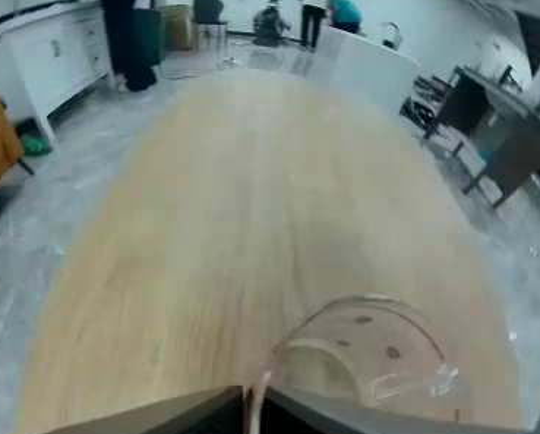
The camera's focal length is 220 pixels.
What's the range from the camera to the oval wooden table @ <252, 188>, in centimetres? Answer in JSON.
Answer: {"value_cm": 23.1}
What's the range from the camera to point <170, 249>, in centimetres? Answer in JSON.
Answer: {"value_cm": 16.7}
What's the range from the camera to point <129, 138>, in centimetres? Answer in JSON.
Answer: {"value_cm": 107.0}
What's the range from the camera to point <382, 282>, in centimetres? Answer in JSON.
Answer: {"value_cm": 18.7}
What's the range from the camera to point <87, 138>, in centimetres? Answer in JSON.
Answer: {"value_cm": 104.9}
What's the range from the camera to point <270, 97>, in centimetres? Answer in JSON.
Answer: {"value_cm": 41.8}
